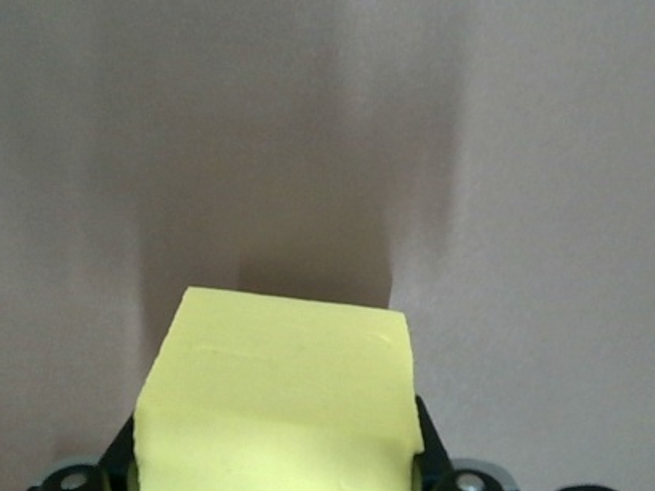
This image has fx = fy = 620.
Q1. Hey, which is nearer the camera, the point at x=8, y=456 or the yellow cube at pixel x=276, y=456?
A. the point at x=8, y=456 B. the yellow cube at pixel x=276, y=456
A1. B

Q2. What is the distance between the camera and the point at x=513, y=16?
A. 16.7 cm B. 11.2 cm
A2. A

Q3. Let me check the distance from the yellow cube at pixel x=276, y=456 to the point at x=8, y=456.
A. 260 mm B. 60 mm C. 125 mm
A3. C

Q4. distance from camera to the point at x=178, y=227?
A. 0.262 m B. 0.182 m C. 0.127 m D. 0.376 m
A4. B

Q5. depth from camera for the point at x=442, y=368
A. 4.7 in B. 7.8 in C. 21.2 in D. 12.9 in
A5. B

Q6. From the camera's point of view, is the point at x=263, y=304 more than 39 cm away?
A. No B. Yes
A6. A

